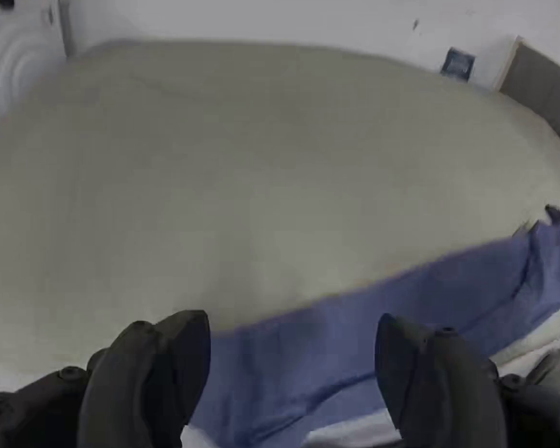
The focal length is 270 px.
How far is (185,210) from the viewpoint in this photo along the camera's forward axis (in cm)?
35.2

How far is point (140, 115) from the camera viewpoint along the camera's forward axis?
48.8cm

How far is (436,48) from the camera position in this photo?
3.187 ft

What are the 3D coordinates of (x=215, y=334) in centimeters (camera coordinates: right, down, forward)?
(-6.6, 11.2, 26.1)

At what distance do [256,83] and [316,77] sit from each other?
194 millimetres

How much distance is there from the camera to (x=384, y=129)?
0.536 meters

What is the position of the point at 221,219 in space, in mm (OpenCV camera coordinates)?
(-76, -5, 348)

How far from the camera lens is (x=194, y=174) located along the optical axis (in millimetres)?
394

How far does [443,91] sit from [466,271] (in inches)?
32.13

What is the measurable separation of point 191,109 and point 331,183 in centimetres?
33.1

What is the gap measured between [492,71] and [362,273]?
4.992 ft

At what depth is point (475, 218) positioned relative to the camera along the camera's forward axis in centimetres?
39.7

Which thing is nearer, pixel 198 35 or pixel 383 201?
pixel 383 201

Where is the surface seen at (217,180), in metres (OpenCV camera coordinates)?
(-0.092, -0.063, 0.390)

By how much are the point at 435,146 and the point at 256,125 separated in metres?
0.393

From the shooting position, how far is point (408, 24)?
0.900 meters

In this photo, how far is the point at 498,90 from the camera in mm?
1028

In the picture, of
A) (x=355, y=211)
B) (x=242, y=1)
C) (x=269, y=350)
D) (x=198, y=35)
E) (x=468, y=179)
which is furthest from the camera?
(x=198, y=35)

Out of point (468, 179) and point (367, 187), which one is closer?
point (367, 187)

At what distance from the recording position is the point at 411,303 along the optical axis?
0.905 ft

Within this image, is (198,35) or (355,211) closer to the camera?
(355,211)

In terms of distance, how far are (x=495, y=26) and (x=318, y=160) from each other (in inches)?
54.08

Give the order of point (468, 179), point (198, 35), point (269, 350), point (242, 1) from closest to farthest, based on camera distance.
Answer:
point (269, 350) < point (468, 179) < point (242, 1) < point (198, 35)
